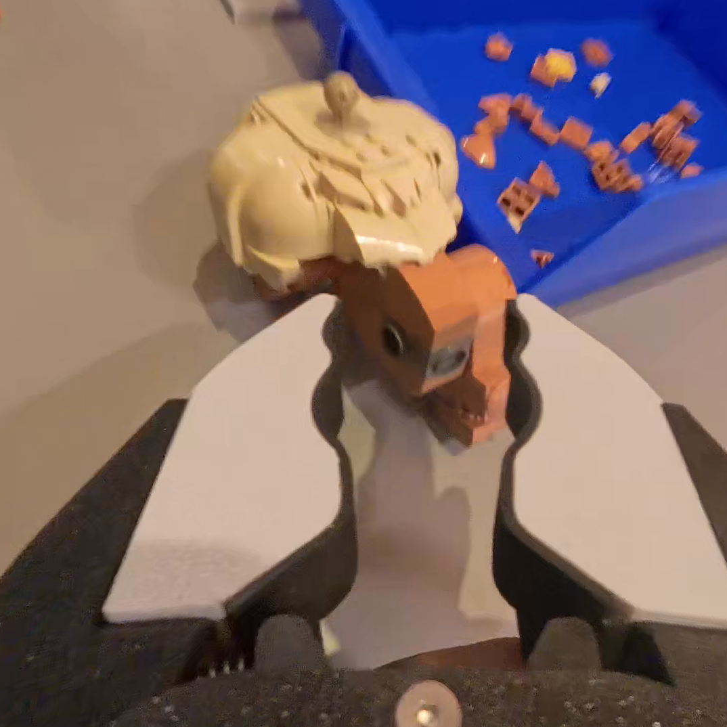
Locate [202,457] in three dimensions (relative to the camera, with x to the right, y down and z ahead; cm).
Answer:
(-2.3, 1.4, 8.5)

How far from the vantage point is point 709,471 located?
2.98 inches

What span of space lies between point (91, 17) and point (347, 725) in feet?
1.023

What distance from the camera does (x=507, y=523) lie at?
71 millimetres

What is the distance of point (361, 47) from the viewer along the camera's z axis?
219mm

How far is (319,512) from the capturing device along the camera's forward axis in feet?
0.247

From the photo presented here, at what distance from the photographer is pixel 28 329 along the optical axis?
197 mm

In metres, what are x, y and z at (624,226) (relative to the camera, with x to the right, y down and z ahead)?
(0.077, -0.040, 0.149)

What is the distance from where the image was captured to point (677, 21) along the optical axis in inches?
13.94

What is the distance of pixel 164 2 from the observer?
0.908 feet

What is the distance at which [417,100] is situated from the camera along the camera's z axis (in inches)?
8.20

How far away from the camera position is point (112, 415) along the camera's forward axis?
19.0 cm

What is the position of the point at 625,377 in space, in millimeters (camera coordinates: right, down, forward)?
(49, 2, 94)
